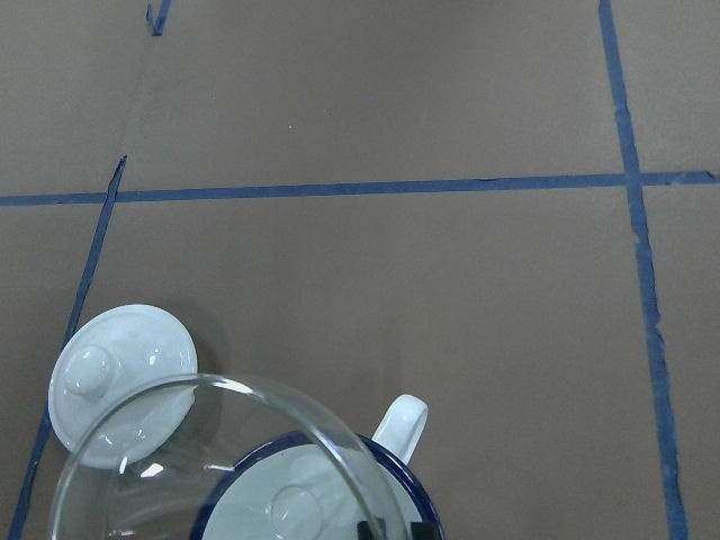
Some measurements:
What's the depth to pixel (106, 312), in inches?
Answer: 14.3 inches
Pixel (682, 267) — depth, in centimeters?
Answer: 32.0 centimeters
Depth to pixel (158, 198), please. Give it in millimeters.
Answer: 417 millimeters
